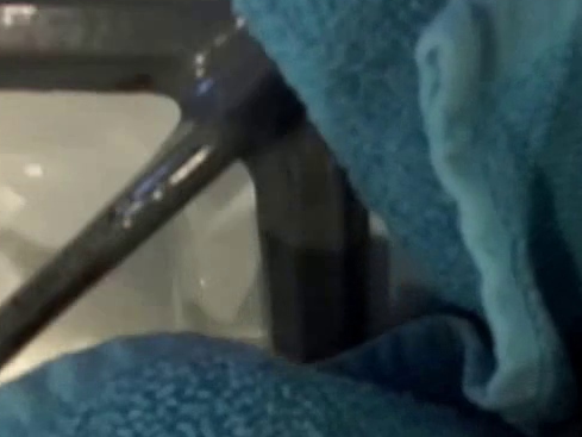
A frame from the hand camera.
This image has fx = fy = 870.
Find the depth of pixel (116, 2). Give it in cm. About 15.2 centimeters.
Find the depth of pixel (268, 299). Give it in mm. About 176 millimeters.
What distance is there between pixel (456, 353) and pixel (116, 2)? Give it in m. About 0.078 meters.
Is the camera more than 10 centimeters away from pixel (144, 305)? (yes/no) Yes.
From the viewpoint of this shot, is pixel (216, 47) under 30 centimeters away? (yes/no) Yes.
